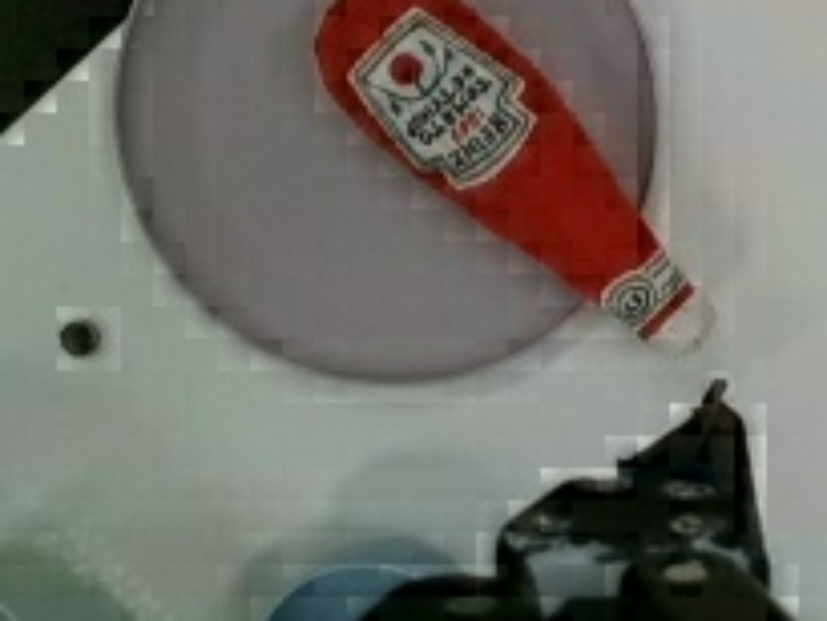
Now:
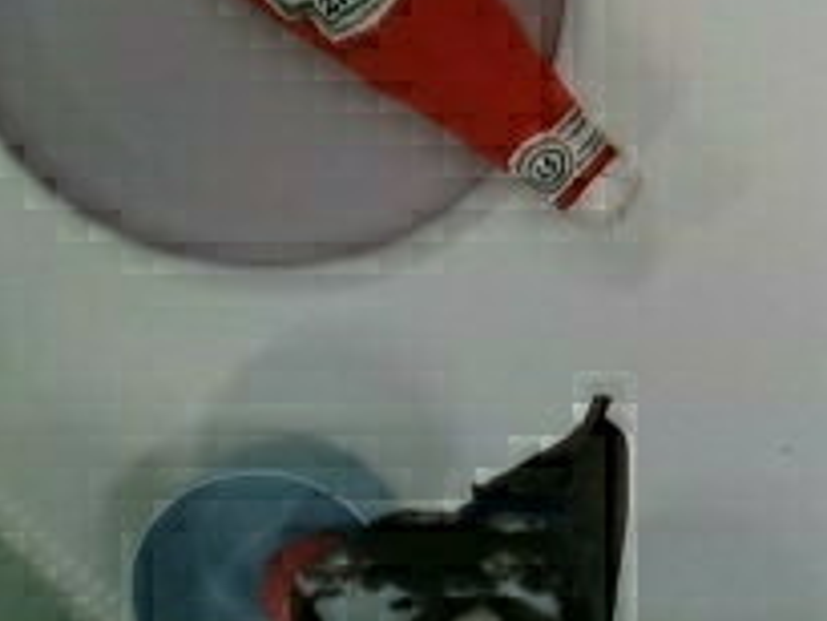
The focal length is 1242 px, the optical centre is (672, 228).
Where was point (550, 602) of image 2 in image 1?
on the gripper
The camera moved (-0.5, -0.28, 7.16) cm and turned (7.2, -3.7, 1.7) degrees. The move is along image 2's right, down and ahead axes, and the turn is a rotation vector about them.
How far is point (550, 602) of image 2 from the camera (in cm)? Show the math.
In image 1: it moves with the camera, so can't triangulate
Estimated depth ≈ 10.8 cm
